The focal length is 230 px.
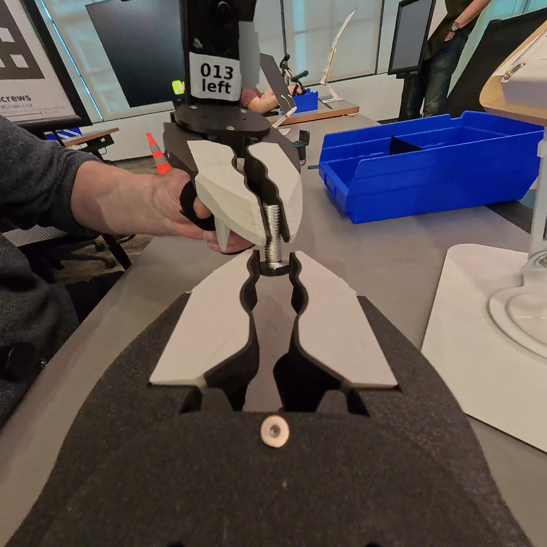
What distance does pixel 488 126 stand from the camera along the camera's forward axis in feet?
1.343

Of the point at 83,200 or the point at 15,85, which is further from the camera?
the point at 15,85

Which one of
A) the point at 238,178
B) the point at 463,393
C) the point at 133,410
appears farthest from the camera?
the point at 463,393

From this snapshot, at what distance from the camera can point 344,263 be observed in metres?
0.305

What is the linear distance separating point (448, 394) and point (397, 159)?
0.327 metres

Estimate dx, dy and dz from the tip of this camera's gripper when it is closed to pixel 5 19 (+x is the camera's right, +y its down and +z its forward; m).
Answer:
(-0.518, -0.478, 0.300)

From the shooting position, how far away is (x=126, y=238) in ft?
6.741

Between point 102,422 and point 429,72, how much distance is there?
8.405ft

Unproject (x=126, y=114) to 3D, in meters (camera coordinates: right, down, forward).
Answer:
(-2.735, -2.946, 4.257)

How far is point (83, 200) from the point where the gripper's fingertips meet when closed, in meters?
0.286

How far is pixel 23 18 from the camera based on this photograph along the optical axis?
0.458m

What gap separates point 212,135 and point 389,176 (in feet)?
0.861

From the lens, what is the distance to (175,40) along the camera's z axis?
2.751 meters

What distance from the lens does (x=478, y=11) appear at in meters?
1.442

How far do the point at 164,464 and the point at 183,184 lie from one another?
7.54 inches

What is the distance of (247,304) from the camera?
3.75 inches

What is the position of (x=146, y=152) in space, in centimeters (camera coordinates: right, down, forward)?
(-255.6, -243.5, 463.2)

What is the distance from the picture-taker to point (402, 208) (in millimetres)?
362

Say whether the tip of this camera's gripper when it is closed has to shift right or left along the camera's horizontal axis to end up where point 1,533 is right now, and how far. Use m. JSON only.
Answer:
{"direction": "left", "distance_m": 0.173}

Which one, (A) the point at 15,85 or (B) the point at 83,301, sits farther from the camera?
(A) the point at 15,85

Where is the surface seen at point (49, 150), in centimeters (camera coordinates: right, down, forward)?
(-26.3, -14.4, 26.9)

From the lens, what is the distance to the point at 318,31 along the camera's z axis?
3.686 meters

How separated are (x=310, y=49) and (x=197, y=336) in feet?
17.539

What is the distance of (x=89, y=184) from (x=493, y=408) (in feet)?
1.460

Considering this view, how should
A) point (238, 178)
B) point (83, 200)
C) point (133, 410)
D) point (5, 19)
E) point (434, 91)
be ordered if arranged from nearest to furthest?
1. point (133, 410)
2. point (238, 178)
3. point (83, 200)
4. point (5, 19)
5. point (434, 91)

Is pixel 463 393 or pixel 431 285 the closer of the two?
pixel 463 393

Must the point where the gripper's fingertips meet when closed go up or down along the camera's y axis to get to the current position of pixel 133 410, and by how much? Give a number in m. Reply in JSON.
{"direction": "down", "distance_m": 0.044}
